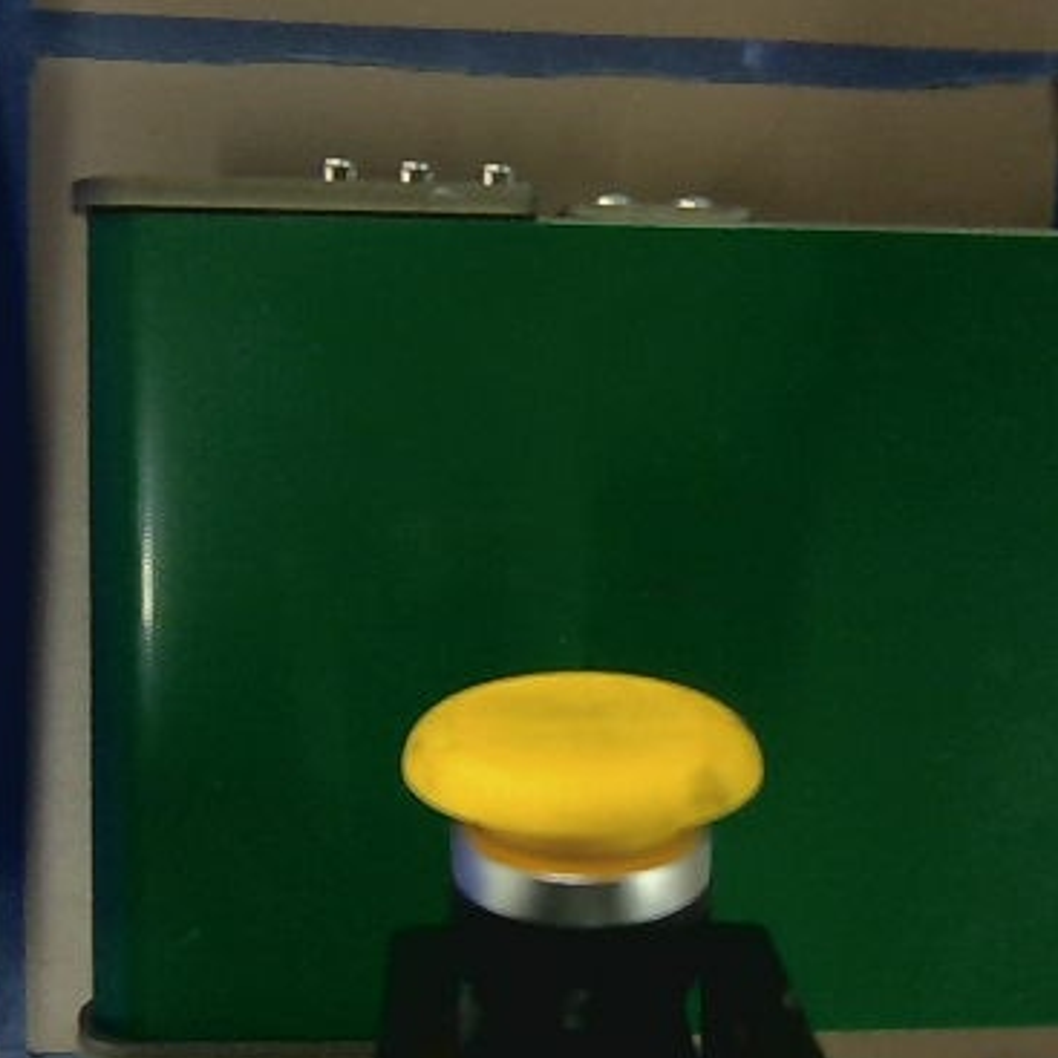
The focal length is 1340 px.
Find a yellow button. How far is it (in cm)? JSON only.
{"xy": [575, 771], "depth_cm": 14.4}
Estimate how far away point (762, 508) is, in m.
0.242
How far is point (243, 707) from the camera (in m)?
0.238
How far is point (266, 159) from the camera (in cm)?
29.9
